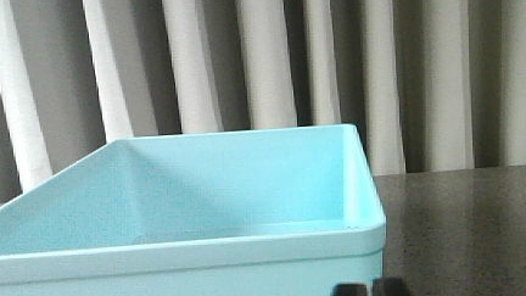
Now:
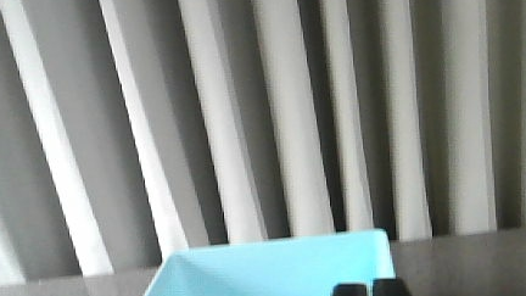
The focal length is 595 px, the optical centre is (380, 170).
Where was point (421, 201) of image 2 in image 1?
[396, 132]
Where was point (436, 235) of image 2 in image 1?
[410, 176]
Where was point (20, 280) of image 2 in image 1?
out of view
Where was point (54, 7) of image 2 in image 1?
out of view
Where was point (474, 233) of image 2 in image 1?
[450, 172]
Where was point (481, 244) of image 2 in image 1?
[457, 178]
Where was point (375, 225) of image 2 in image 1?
hidden
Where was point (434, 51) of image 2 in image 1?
out of view
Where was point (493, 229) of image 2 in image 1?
[471, 169]
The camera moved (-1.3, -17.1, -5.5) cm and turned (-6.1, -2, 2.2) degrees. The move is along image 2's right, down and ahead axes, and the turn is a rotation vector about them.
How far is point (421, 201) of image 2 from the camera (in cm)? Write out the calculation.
Match in image 1: (396, 132)
Lens distortion: small
Corrected for the turn = (396, 132) rotated by (6.1, 2, -2.2) degrees = (414, 67)
Disparity in y = 67 - 201 = -134 px
Pixels from centre = 67 - 170 = -103 px
Depth = (focal length * move down - pixels from centre * move ahead) / disparity = (595 * (-17.1) - (-103) * (-5.5)) / (-134) = (-10174.5 - 566.5) / (-134) = -10741 / (-134) = 80.2 cm
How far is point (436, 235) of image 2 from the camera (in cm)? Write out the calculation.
Match in image 1: (410, 176)
Lens distortion: small
Corrected for the turn = (410, 176) rotated by (6.1, 2, -2.2) degrees = (430, 111)
Disparity in y = 111 - 235 = -124 px
Pixels from centre = 111 - 170 = -59 px
Depth = (focal length * move down - pixels from centre * move ahead) / disparity = (595 * (-17.1) - (-59) * (-5.5)) / (-124) = (-10174.5 - 324.5) / (-124) = -10499 / (-124) = 84.7 cm
